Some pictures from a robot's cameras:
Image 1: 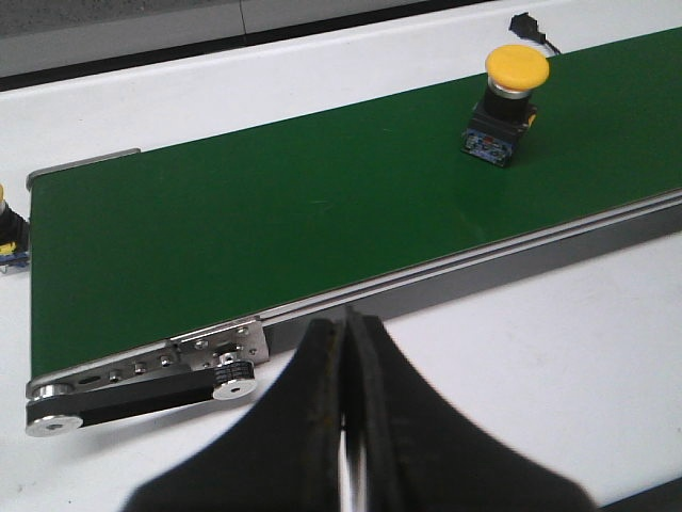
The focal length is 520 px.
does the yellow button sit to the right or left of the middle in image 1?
Right.
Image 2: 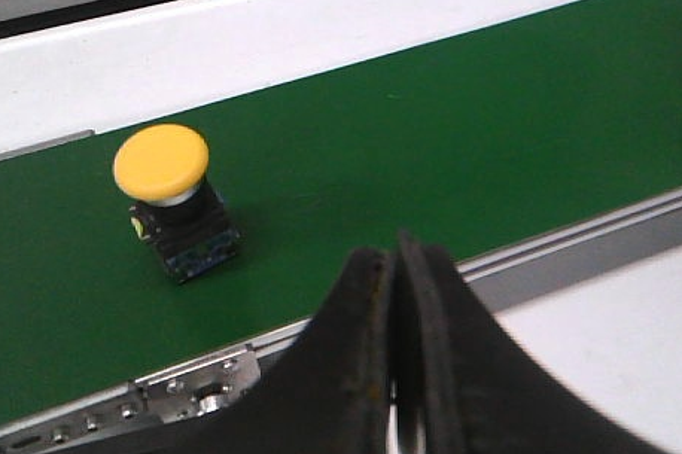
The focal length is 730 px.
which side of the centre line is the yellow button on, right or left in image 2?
Left.
